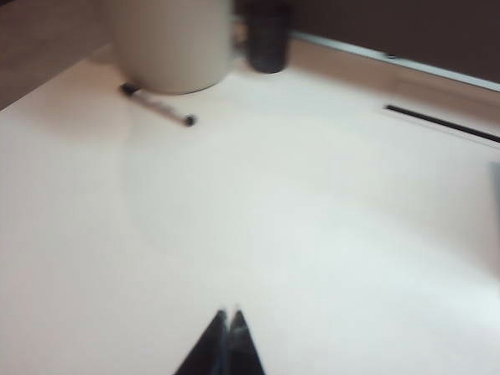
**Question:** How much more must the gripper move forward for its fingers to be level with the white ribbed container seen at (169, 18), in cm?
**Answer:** 40.4

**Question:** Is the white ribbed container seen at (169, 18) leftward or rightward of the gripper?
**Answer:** left

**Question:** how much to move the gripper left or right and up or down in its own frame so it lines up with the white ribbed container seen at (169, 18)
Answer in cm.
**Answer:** left 13.4, up 12.9

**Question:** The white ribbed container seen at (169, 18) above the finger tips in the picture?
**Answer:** yes

